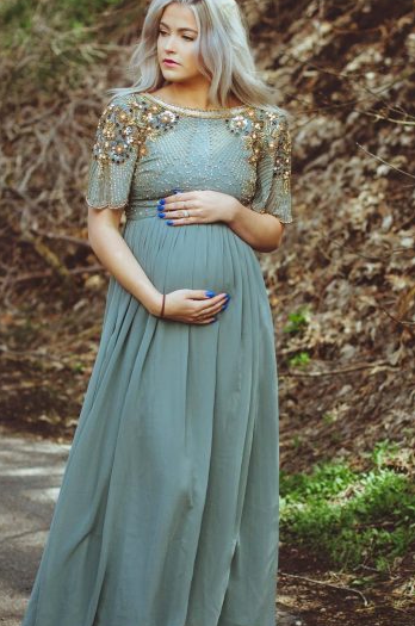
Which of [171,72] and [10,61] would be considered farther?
[10,61]

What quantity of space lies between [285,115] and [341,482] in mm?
2181

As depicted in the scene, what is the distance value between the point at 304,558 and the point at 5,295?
205 inches

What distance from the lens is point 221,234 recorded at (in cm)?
317

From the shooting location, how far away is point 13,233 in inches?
370

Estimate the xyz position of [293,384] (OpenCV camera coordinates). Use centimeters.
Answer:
(54, 45, 633)

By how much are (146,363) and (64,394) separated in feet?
14.0

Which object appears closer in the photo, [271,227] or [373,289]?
[271,227]

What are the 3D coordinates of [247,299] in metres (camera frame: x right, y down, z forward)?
(0.13, -0.04, 3.19)

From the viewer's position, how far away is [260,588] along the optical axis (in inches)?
129

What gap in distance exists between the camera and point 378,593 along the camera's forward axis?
13.2ft

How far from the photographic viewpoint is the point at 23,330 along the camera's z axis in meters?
8.49

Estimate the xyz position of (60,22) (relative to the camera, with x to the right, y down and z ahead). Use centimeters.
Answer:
(-149, -294, 1035)

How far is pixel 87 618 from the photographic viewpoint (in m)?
3.04

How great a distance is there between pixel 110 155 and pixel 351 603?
2033mm

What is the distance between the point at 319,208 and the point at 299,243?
0.31 metres

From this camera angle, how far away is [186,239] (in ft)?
10.2

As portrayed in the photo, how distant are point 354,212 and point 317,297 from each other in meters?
0.71

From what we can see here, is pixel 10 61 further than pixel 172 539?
Yes

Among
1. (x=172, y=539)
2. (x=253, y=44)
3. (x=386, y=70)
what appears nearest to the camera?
(x=172, y=539)

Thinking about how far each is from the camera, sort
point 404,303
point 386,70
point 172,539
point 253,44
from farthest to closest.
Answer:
point 253,44 → point 386,70 → point 404,303 → point 172,539

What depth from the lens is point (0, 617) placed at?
3.58m

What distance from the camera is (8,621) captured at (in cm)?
354
